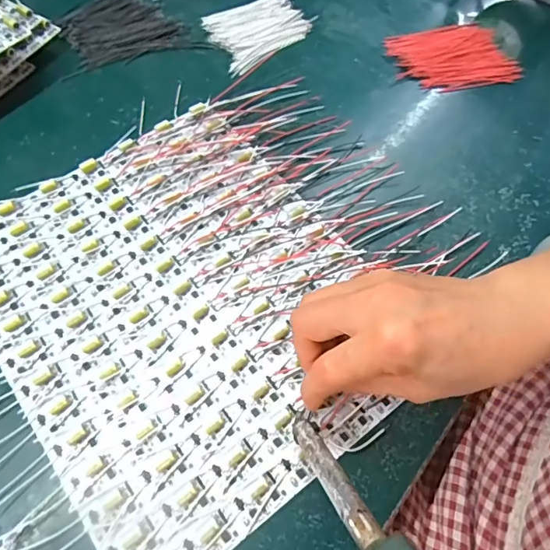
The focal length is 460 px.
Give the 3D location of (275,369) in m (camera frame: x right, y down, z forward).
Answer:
(0.000, 0.062, 0.299)

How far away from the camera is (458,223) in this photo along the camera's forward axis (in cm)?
35.9

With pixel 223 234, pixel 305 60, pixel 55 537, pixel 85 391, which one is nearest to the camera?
pixel 55 537

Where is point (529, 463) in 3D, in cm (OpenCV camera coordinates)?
(16.8, 12.5, 30.8)

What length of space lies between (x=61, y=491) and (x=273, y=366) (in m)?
0.145

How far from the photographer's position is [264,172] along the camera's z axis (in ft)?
1.200

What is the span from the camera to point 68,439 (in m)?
0.270

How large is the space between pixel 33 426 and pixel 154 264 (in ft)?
0.424

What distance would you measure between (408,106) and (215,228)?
208 mm

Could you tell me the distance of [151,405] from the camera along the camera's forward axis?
0.285 meters

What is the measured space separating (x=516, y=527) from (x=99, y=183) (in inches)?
14.82

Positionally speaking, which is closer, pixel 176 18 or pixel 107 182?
pixel 107 182

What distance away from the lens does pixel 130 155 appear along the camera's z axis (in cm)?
36.9

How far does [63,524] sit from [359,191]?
30.2 centimetres

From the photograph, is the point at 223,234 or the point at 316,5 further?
the point at 316,5

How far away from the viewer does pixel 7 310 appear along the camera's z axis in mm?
305

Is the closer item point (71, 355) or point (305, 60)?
point (71, 355)

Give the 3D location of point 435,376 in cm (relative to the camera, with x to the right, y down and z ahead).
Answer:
(7.8, 5.0, 22.6)

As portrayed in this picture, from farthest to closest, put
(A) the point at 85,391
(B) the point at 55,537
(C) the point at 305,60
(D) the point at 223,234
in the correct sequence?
1. (C) the point at 305,60
2. (D) the point at 223,234
3. (A) the point at 85,391
4. (B) the point at 55,537

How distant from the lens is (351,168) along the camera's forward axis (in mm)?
380

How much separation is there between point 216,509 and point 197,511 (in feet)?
0.035

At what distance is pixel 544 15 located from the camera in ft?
1.568

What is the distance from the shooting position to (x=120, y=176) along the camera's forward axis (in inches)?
14.27
